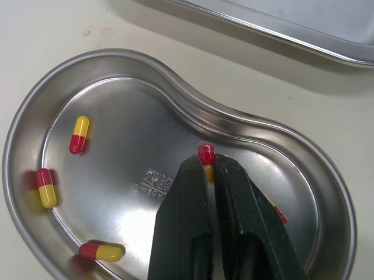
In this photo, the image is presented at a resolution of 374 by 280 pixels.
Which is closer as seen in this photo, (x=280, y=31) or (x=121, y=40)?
(x=280, y=31)

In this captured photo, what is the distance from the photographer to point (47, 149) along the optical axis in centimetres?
13.2

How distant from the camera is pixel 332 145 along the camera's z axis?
0.421 feet

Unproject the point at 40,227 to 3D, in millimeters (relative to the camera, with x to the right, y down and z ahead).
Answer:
(-78, 46, 119)

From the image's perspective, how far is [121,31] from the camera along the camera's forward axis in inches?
6.13

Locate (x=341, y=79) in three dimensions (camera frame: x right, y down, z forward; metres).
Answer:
(0.090, -0.036, 0.135)

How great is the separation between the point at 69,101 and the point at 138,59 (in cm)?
5.0

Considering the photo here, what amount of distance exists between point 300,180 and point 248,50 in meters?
0.084

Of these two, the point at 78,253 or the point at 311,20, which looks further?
the point at 311,20

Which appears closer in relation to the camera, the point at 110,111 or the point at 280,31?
the point at 280,31

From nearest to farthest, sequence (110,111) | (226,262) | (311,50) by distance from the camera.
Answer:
(226,262) → (311,50) → (110,111)

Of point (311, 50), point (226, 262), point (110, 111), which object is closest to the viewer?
point (226, 262)

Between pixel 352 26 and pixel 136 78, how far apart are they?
138 millimetres

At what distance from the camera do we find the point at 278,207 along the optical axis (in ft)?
0.381

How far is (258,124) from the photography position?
110 millimetres

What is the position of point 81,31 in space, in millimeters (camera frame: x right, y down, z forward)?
(-75, -76, 159)

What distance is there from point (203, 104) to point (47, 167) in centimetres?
9.6

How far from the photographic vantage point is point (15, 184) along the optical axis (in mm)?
117

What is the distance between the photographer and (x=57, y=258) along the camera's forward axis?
115 mm

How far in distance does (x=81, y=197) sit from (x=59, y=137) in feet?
0.124

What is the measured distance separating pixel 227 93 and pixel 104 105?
7.5cm

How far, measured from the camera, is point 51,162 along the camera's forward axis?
0.433 feet

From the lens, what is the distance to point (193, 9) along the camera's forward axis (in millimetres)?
128
